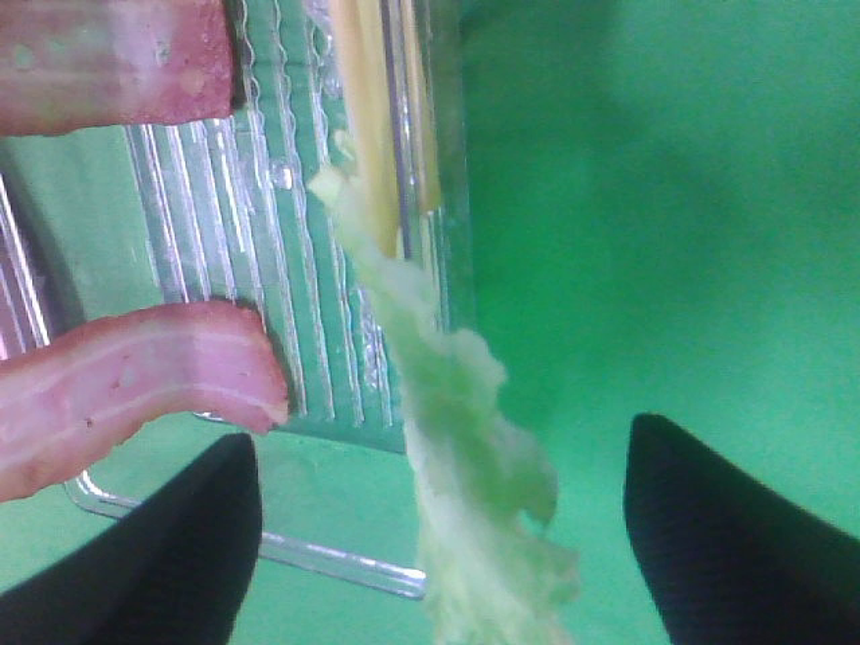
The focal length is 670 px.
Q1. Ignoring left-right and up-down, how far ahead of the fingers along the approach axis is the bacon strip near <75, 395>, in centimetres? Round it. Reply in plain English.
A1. For the fingertips to be even with the bacon strip near <75, 395>, the arm must advance 9 centimetres.

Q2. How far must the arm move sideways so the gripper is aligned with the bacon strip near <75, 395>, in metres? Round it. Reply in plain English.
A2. The lateral move that lines the hand up with the bacon strip near <75, 395> is 0.11 metres to the left.

